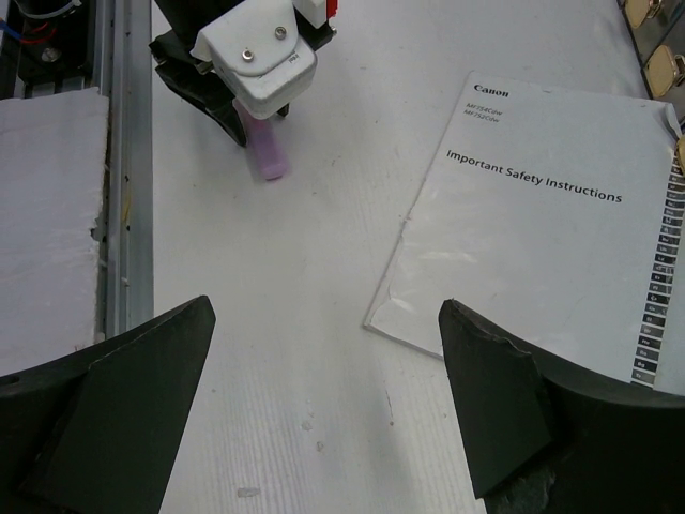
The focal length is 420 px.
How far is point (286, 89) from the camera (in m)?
0.209
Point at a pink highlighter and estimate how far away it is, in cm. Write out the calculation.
Position in the image: (270, 155)
Opposite edges: (248, 142), (273, 131)
Apparent size = √((273 - 248)² + (142 - 131)²) = 27 px
Physical size ≈ 2.4 cm
Distance from the camera = focal length · physical size / apparent size = 420 · 2.4 / 27 = 37.3 cm
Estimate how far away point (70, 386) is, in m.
0.075
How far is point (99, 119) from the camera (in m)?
0.388
